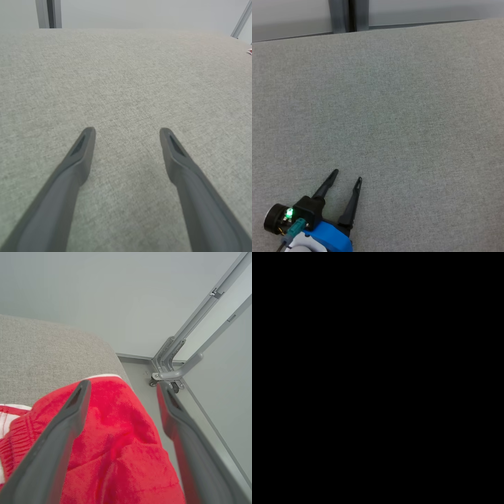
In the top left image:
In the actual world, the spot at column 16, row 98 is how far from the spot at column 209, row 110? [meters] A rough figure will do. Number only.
0.17

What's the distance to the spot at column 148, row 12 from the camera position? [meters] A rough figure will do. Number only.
0.65

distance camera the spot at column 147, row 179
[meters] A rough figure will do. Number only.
0.11

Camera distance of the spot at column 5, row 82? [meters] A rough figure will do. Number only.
0.14

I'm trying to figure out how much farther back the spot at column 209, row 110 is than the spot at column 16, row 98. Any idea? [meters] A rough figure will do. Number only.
0.03

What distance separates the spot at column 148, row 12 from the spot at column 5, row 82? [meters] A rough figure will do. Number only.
0.67

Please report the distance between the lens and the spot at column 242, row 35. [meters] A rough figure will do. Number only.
0.93

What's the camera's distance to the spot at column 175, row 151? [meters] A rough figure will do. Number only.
0.08

